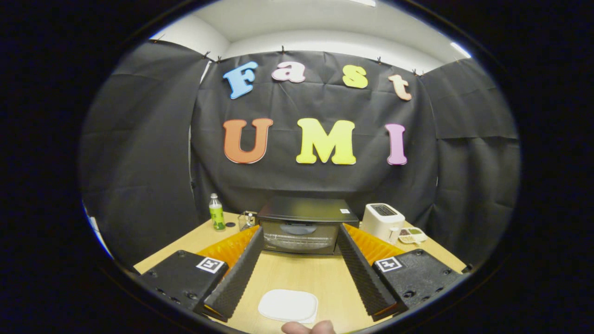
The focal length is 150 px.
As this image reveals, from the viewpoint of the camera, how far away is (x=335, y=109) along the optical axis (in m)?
0.84

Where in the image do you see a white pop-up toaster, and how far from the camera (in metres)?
(382, 221), 0.444 metres

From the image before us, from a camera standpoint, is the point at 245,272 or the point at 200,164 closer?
the point at 245,272

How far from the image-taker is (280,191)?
0.81 metres

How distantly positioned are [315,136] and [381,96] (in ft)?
1.98

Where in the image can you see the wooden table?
[297, 273]

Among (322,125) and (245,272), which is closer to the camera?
(245,272)

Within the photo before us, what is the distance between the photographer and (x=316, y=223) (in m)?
0.42

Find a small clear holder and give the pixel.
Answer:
(247,220)

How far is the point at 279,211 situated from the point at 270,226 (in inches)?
2.60

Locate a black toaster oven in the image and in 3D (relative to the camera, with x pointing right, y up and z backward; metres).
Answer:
(304,225), at (0.009, -0.193, -0.421)

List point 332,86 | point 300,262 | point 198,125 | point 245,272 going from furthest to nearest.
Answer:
point 332,86, point 198,125, point 300,262, point 245,272

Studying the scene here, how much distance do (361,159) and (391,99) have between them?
58.0 cm

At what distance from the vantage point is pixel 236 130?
2.667 ft

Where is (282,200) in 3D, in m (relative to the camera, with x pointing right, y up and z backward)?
(-0.076, -0.146, -0.600)

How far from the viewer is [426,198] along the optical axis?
791 millimetres

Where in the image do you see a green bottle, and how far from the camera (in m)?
(216, 212), 0.546 m

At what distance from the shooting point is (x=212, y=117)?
77.9cm

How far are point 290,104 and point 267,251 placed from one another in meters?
0.88

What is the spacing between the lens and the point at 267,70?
81.2cm

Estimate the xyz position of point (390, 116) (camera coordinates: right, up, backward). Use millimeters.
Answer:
(594, 404, -809)

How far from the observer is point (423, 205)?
0.80 metres
